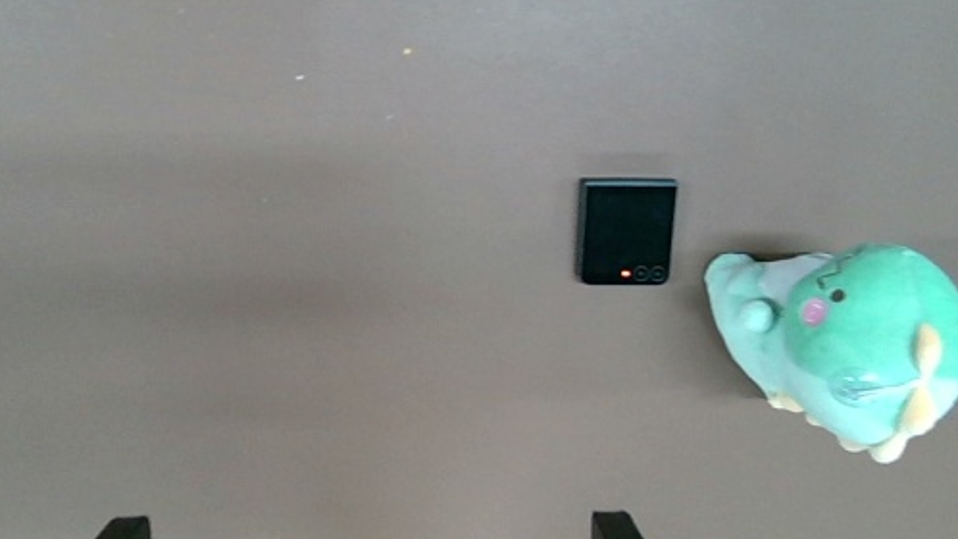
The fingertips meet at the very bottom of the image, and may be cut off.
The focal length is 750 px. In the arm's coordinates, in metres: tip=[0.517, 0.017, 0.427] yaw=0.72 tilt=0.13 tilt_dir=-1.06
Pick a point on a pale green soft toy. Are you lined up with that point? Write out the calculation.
Pale green soft toy: pixel (855, 339)
Where the gripper would land: (416, 202)
Gap right in the image ≈ 0.259 m
Gap up in the image ≈ -0.056 m
Image right, in the arm's axes = (cos(yaw), sin(yaw)) = (cos(0.72), sin(0.72)) = (0.752, 0.659)
Image up, in the arm's axes = (-sin(yaw), cos(yaw)) = (-0.659, 0.752)
Move = gap right · image right + gap up · image up = 0.259 · (0.752, 0.659) + (-0.056) · (-0.659, 0.752) = (0.232, 0.129) m
Goal = tip + move = (0.517, 0.017) + (0.232, 0.129) = (0.749, 0.146) m
Length of the move = √(0.232² + 0.129²) = 0.265 m
Lined up (within 0.02 m)? 0.265 ≥ 0.02, so no
